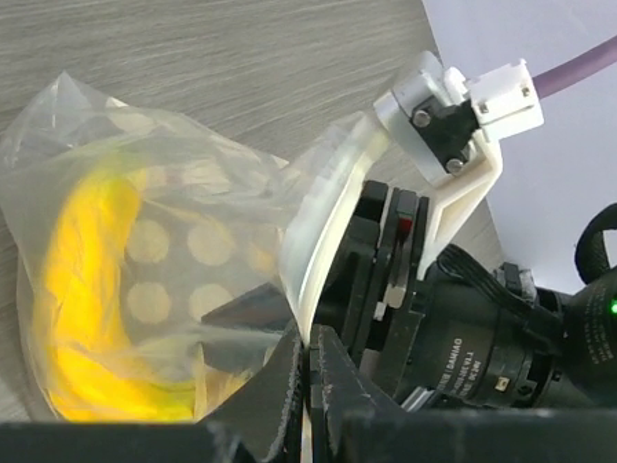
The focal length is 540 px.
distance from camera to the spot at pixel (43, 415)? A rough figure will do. That's 13 inches.
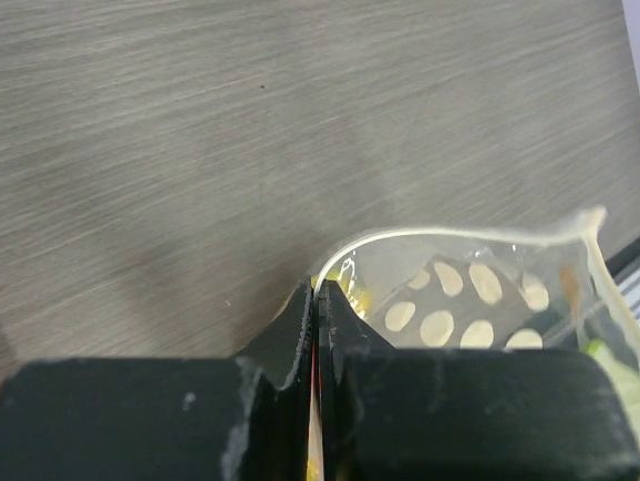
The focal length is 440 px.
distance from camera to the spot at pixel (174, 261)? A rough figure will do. That's 13 inches.
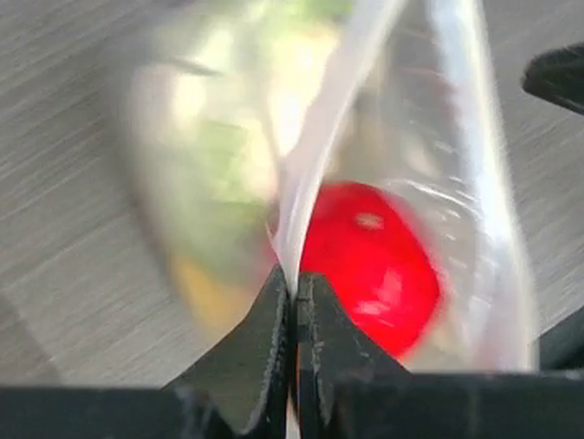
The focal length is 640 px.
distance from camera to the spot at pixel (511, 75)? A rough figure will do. That's 17 inches.
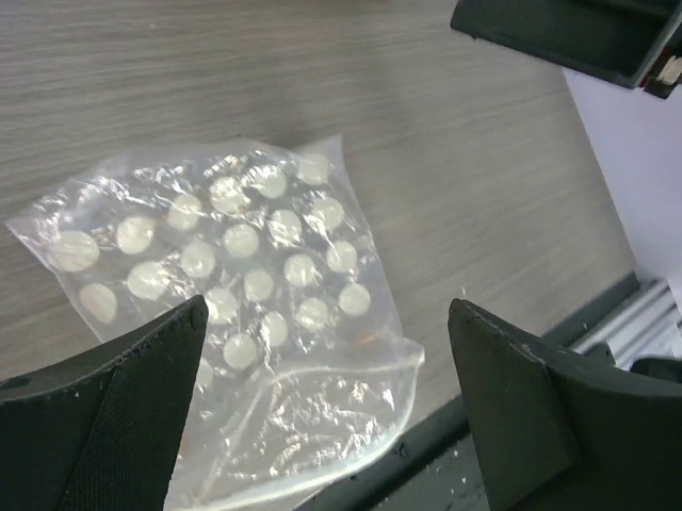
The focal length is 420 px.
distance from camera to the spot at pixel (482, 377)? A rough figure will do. That's 5 inches.
